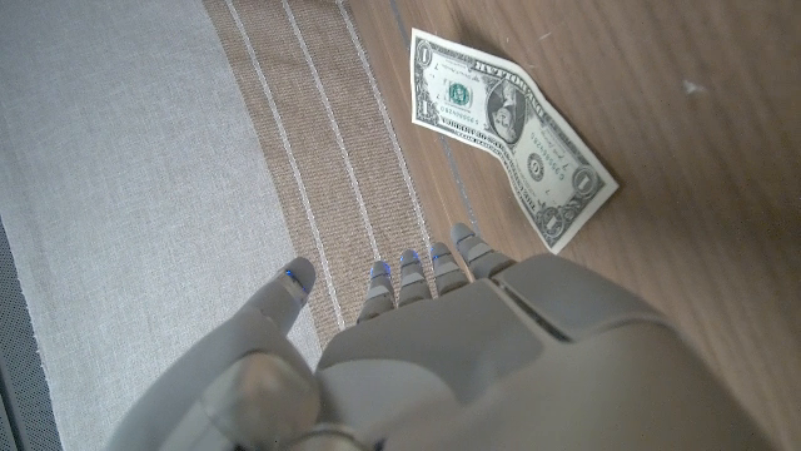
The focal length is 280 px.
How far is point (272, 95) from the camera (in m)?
0.595
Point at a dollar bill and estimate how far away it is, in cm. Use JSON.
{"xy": [479, 102], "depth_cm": 18.4}
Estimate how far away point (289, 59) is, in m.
0.599
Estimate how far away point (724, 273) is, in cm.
9.3
